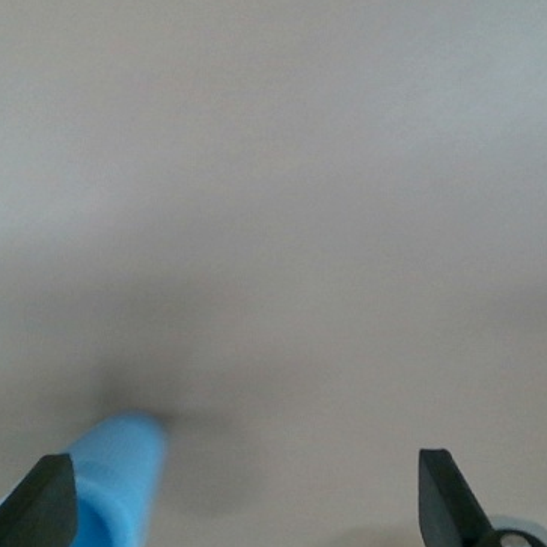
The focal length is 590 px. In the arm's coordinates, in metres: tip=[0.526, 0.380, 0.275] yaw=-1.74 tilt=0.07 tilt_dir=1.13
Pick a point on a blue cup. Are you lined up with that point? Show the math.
Blue cup: at (118, 458)
Going straight down, the gripper lands at: (293, 292)
Offset right in the picture: about -0.110 m
Offset up in the picture: about -0.093 m
Picture right, in the arm's axes = (cos(yaw), sin(yaw)) = (cos(-1.74), sin(-1.74)) = (-0.168, -0.986)
Picture up, in the arm's axes = (-sin(yaw), cos(yaw)) = (0.986, -0.168)
Move = offset right * picture right + offset up * picture up = -0.110 * (-0.168, -0.986) + (-0.093) * (0.986, -0.168) = (-0.073, 0.124) m
New position = tip + move = (0.526, 0.380) + (-0.073, 0.124) = (0.453, 0.504) m
Distance to move = sqrt((-0.073)^2 + 0.124^2) = 0.144 m
Lined up (within 0.02 m)? 0.144 >= 0.02, so no
